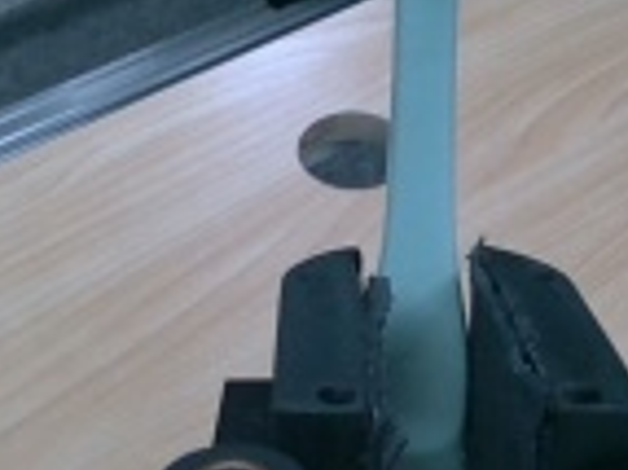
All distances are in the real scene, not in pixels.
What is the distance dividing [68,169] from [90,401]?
12.3cm

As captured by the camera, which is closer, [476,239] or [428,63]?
[428,63]

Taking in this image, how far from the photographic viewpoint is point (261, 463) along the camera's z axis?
7.3cm

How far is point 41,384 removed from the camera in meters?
0.348

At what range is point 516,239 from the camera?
0.391 m

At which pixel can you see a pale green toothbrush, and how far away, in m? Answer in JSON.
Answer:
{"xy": [423, 191], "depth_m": 0.103}

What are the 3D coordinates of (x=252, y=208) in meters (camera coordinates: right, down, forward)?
(-0.026, -0.011, 0.405)

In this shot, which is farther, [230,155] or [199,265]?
[230,155]

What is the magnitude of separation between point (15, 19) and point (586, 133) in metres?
1.307

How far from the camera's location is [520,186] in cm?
41.1

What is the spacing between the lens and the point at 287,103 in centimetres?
45.0

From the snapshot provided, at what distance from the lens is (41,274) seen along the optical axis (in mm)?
382

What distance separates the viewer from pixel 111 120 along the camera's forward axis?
44.3cm

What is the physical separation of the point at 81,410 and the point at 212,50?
1.211 meters

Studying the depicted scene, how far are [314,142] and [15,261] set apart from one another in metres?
0.139

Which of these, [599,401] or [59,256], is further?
[59,256]

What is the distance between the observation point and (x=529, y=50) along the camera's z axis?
1.546ft

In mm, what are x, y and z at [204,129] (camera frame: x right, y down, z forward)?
(-50, -48, 438)
